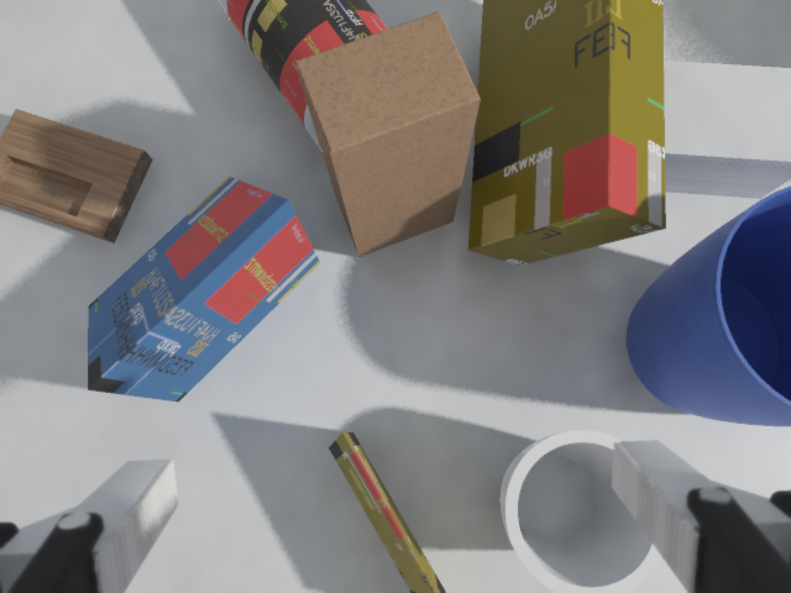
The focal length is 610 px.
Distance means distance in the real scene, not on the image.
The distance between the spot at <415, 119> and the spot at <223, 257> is 3.5 inches.
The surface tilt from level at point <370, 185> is 90°.
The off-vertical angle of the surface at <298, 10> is 77°.
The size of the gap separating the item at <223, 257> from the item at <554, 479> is 5.2 inches.
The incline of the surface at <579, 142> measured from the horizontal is 56°.
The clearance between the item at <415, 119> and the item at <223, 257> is 0.8 inches.
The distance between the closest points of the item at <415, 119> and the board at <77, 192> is 4.1 inches.
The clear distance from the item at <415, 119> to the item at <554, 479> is 4.5 inches.
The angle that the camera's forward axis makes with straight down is 13°.
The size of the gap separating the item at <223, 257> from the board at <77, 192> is 0.6 inches.
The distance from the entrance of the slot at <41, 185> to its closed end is 0.3 inches.
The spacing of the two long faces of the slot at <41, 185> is 0.8 inches.
